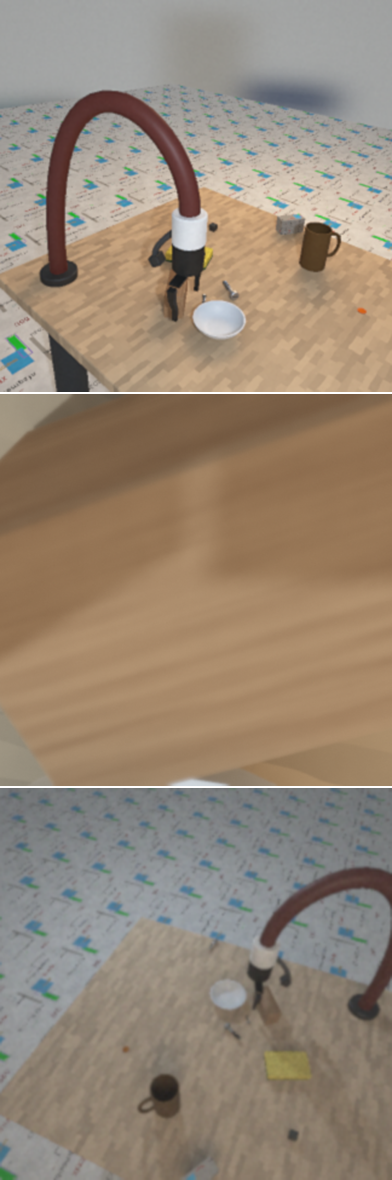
So how far away from us is the spot at (178, 644) in this picture (centimetres)? No need to be exact.
=> 6
Tell me the distance from the camera to the spot at (207, 397). Report lengths in centimetres. No need to be exact.
=> 8
How far is the block at (244, 575) located from the spot at (292, 780) (centimetres)? No need to be exact.
=> 12
Quick one: depth of the block at (244, 575) (centimetres)? No need to be exact.
=> 6
For the log: distance between the spot at (207, 397) and the spot at (66, 420) (centimetres)? No need to be exact.
=> 4
How far into the scene is the spot at (66, 420), counting from the camera (centimetres)? No need to be exact.
=> 10
Going by depth from the camera, is the spot at (292, 780) the nearer one relative to the spot at (35, 633)?
=> no
